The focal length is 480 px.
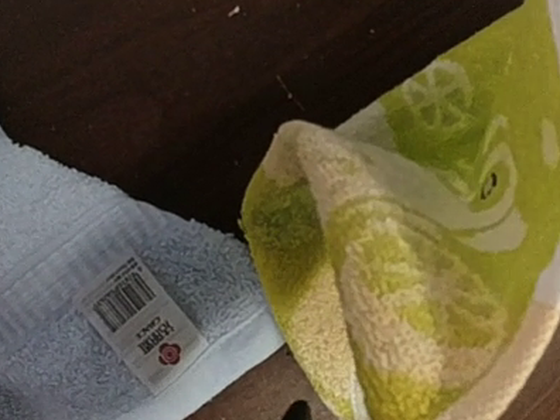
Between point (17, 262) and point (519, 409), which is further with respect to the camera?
point (519, 409)

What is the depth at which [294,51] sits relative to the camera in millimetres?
191

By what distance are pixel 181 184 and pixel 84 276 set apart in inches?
2.10

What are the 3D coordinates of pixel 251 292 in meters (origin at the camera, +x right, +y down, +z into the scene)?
(-0.011, 0.031, 0.182)

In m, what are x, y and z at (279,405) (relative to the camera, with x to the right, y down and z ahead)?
(-0.002, 0.081, 0.188)

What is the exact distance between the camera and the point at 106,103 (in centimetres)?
19.0

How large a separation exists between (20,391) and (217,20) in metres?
0.171

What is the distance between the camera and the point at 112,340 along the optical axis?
0.547 feet

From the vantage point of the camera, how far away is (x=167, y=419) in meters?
0.175

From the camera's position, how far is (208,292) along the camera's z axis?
18.1 cm

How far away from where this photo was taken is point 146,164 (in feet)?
0.622

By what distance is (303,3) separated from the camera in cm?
19.2

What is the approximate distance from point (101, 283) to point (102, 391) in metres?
0.041

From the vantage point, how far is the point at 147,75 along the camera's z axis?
19.0 cm

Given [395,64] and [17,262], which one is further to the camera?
[395,64]

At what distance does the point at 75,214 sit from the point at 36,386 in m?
0.069

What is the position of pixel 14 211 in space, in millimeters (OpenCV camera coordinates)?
(-101, 2, 164)

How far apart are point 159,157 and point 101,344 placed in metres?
0.076

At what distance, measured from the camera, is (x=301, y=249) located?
165 millimetres

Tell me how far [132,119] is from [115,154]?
0.016 meters
